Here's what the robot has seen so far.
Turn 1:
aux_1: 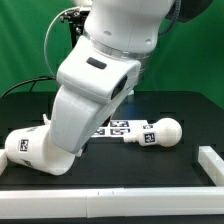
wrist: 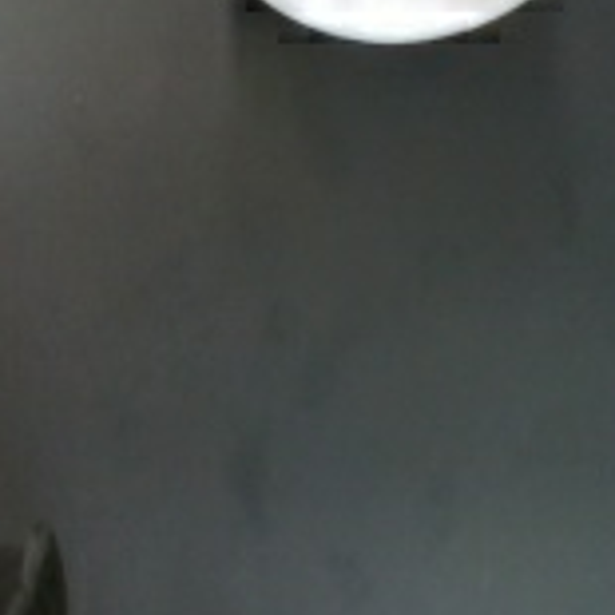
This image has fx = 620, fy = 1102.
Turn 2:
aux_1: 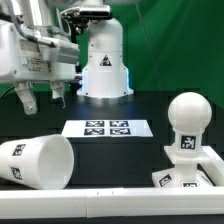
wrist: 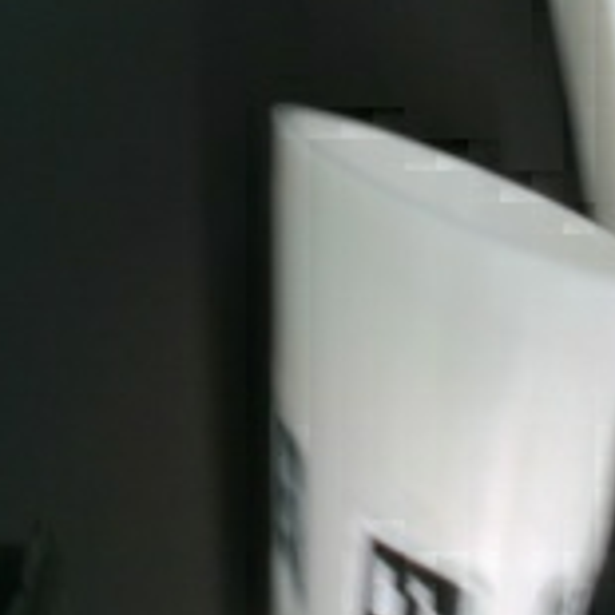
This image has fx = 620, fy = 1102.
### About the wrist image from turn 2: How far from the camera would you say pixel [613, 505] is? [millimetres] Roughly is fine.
I'd estimate 212mm.

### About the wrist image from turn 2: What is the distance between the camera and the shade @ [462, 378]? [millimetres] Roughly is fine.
Somewhere near 119mm.

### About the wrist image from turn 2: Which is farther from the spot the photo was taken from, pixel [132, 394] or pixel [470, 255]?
Pixel [132, 394] is further.

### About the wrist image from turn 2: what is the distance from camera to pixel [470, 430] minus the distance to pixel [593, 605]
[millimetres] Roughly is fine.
-94mm, approximately.

